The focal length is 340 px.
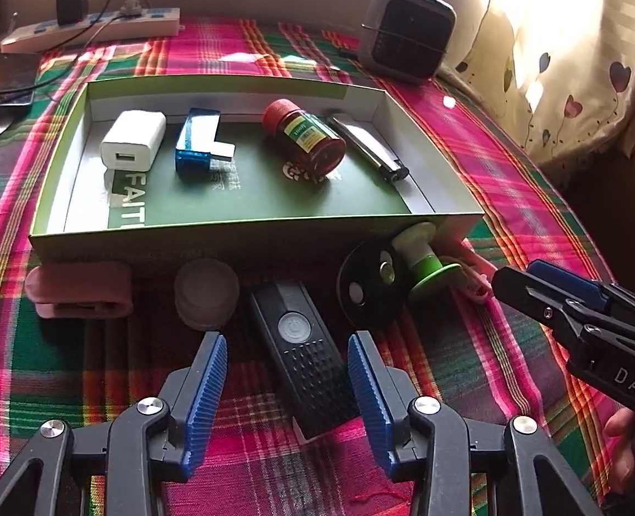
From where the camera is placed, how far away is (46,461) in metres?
0.046

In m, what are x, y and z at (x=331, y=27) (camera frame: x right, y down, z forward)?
(0.034, -0.410, 0.507)

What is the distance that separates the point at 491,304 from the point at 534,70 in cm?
56.3

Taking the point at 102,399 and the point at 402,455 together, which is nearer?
the point at 402,455

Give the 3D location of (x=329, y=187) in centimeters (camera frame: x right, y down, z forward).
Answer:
(0.8, -4.5, 21.7)

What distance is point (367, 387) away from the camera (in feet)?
0.307

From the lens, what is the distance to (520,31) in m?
0.465

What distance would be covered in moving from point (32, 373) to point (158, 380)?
59 mm

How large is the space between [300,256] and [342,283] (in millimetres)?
26

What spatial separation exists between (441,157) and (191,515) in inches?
9.81

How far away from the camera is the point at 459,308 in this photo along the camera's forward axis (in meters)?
0.190

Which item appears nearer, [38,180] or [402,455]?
[402,455]

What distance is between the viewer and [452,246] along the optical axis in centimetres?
20.6

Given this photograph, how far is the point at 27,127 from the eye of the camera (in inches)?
6.90

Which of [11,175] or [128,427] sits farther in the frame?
[11,175]

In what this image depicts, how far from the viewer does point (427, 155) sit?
236mm

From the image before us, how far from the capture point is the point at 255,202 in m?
0.190

